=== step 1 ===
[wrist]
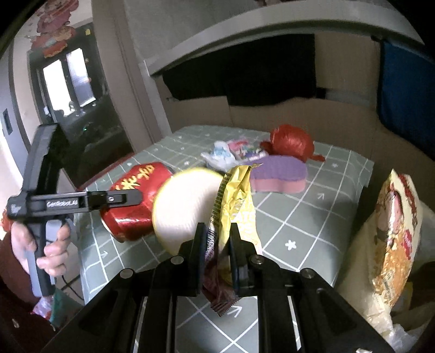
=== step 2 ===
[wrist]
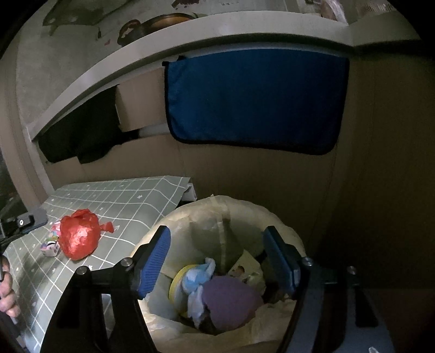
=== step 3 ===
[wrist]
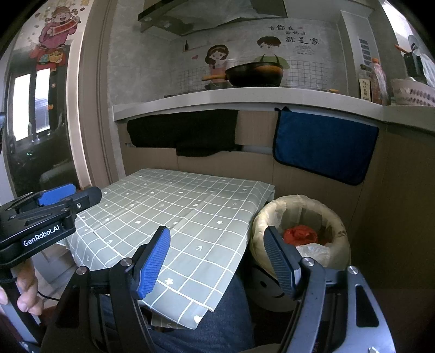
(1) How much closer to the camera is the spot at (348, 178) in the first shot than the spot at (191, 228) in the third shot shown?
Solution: 6.3in
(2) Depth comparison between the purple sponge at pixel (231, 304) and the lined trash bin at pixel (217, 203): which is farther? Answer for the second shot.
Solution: The lined trash bin
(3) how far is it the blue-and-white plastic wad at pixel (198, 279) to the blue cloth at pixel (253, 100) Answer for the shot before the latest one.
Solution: Roughly 12.8in
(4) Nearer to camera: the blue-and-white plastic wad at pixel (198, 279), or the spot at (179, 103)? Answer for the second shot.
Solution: The blue-and-white plastic wad at pixel (198, 279)
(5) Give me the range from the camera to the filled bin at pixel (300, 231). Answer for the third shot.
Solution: Roughly 13.9in
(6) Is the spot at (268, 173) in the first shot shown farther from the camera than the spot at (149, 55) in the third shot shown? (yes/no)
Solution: No
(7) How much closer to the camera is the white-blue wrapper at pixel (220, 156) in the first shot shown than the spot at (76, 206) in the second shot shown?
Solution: 2.7in
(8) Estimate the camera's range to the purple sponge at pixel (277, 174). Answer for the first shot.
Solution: Roughly 9.3in
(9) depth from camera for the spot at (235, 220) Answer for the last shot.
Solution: Roughly 16.1in
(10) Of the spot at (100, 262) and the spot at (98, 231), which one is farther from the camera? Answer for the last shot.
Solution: The spot at (98, 231)
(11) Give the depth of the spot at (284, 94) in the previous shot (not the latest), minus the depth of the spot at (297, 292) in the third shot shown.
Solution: 7.8in
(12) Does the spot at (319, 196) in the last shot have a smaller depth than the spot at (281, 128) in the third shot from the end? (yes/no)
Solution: No
